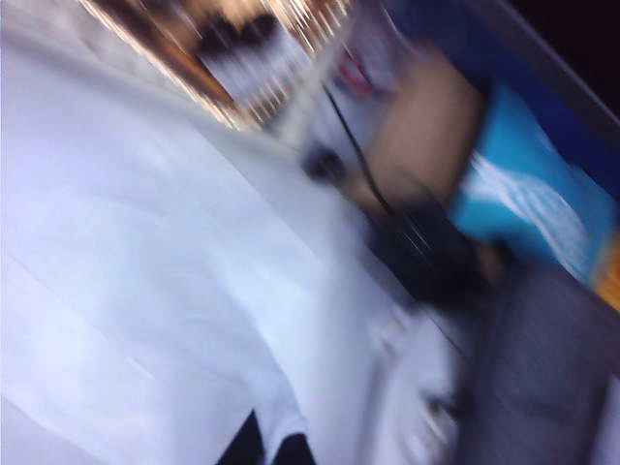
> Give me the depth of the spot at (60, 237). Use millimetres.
About 261 millimetres.
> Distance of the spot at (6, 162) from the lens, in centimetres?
25.3 centimetres or so.
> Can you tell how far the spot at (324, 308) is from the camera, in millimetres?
Approximately 342 millimetres.
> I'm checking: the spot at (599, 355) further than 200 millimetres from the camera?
yes
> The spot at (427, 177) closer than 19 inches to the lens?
yes
